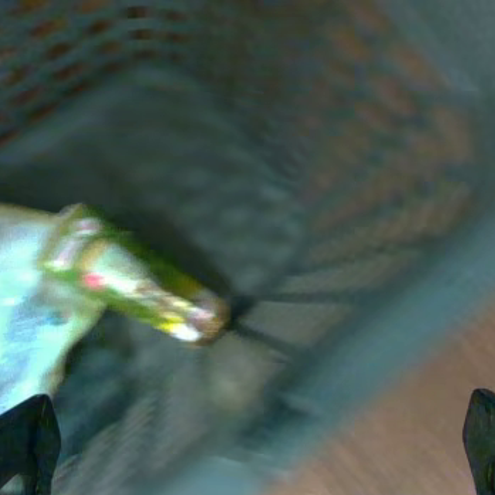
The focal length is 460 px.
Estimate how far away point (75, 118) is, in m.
0.385
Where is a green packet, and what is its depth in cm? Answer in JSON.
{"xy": [95, 257], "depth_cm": 31.6}
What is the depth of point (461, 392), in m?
0.427
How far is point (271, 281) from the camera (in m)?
0.383
